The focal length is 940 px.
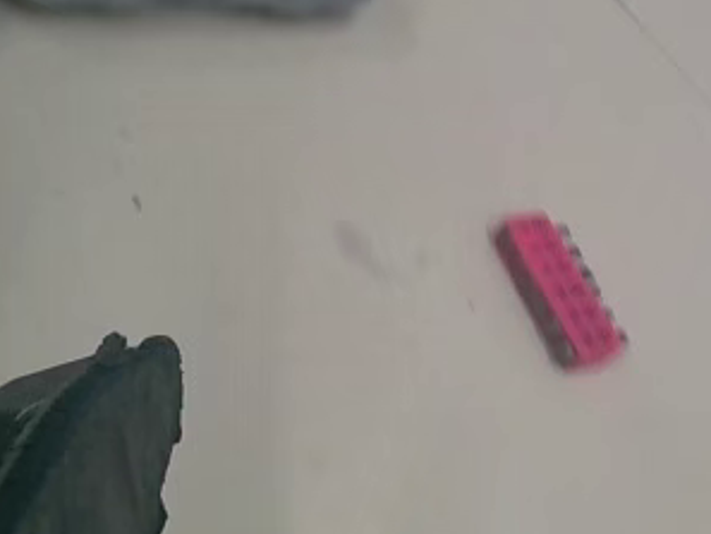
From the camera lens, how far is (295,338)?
217 mm

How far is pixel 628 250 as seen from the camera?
27.8cm

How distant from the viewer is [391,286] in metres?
0.24

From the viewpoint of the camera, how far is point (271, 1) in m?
0.27

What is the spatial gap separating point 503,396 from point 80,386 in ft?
0.53

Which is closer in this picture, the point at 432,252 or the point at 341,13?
the point at 432,252

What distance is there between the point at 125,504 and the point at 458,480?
13.4 centimetres

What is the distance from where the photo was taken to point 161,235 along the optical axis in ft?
0.72

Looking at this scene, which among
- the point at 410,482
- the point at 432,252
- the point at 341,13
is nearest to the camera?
the point at 410,482

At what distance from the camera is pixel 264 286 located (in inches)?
8.77

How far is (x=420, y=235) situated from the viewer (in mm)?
251

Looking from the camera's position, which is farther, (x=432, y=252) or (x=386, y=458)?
(x=432, y=252)

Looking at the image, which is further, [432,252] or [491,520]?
[432,252]

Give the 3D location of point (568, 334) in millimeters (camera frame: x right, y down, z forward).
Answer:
(55, 17, 239)

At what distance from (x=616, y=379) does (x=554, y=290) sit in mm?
29

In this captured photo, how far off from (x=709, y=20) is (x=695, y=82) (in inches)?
2.13

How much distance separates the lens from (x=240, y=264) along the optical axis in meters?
0.22

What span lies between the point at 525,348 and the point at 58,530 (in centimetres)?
18.2

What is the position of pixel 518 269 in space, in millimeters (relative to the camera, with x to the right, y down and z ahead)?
(44, 0, 252)

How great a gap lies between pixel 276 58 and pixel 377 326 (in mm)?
91

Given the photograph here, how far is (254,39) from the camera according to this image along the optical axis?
0.27m

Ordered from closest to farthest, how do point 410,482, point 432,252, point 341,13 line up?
point 410,482
point 432,252
point 341,13

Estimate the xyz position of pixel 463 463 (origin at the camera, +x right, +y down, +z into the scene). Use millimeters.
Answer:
(24, 44, 212)
